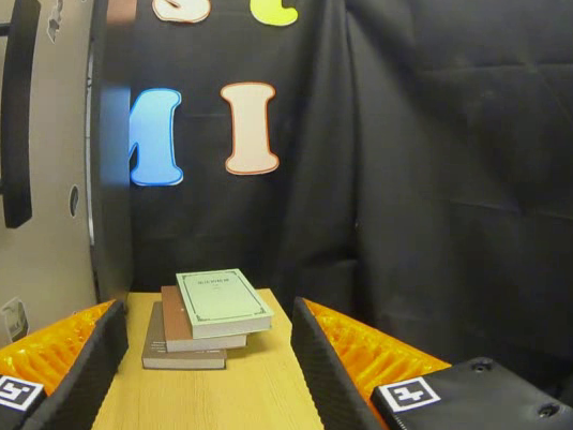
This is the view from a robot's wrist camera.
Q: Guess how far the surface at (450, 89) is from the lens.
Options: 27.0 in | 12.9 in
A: 27.0 in
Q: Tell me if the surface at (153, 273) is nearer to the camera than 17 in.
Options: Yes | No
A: No
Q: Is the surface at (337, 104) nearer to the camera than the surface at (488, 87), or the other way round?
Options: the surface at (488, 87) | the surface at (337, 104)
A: the surface at (488, 87)
